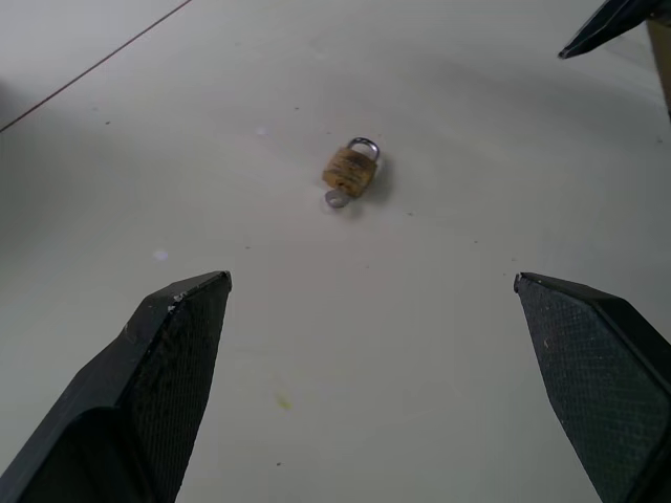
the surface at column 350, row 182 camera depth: 8.6 inches
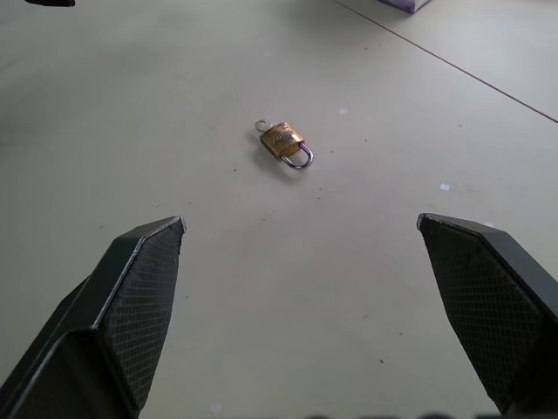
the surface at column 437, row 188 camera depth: 8.8 inches
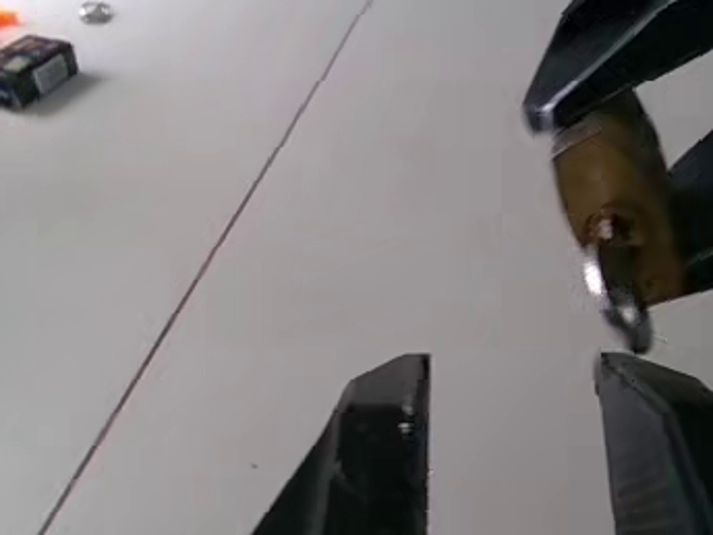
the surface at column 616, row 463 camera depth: 3.3 inches
